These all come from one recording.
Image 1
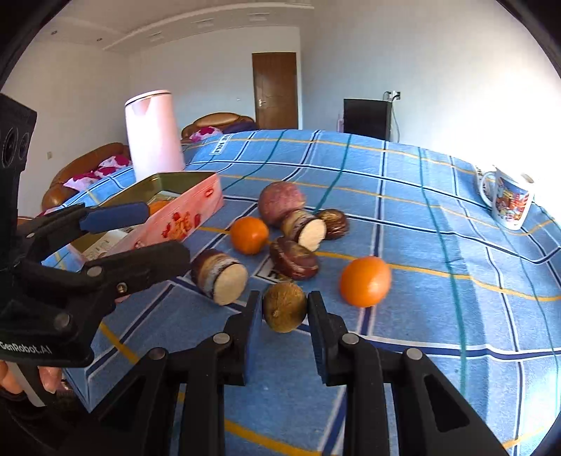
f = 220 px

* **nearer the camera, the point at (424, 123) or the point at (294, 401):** The point at (294, 401)
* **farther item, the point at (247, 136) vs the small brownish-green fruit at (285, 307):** The point at (247, 136)
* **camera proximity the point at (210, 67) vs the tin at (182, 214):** The tin at (182, 214)
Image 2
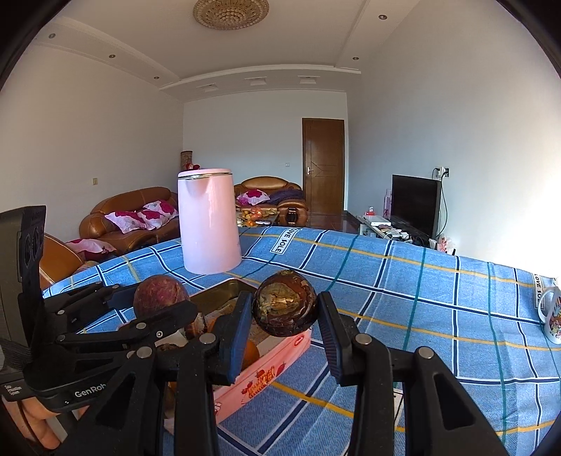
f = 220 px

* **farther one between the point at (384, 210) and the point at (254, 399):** The point at (384, 210)
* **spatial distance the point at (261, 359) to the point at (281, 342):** 3 cm
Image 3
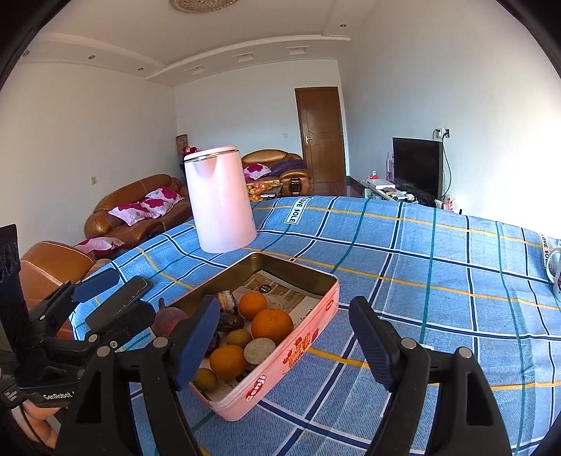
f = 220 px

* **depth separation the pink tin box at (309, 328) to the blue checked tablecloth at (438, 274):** 8 cm
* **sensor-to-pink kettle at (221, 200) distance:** 41 cm
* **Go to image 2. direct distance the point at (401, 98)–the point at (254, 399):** 264 cm
